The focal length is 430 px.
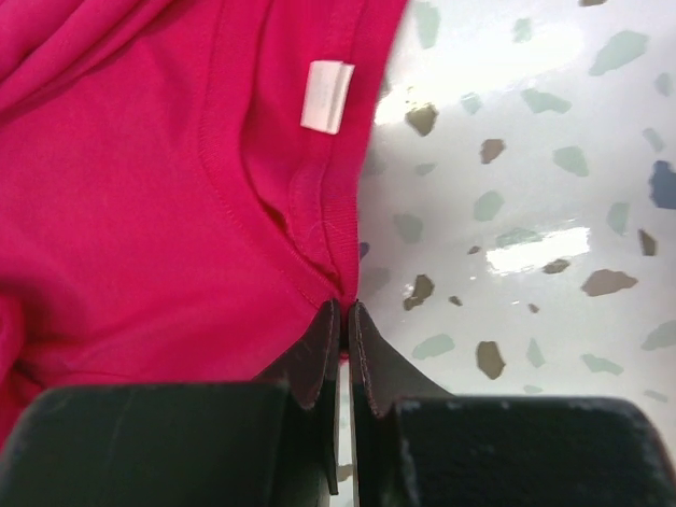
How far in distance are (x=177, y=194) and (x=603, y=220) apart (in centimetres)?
19.2

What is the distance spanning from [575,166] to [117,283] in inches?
9.03

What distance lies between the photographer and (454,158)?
0.586 feet

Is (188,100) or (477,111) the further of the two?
(188,100)

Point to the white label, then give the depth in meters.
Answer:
(324, 96), 0.178 meters

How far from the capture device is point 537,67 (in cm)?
16.3

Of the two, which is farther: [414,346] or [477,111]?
[414,346]

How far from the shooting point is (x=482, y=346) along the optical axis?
0.198 m

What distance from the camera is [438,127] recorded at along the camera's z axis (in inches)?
6.96

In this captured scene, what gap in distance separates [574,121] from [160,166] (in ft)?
0.603

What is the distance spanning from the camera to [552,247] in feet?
0.588

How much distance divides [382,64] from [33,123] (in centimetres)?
17.6

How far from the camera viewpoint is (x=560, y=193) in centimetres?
17.3

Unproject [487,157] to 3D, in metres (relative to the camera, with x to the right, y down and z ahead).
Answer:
(0.062, -0.040, 0.176)

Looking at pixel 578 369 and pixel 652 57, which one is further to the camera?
pixel 578 369

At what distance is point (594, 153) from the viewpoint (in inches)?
6.54

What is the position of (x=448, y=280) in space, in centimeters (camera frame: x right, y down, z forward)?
(5.1, 1.2, 19.3)

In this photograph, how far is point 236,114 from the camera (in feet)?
0.625
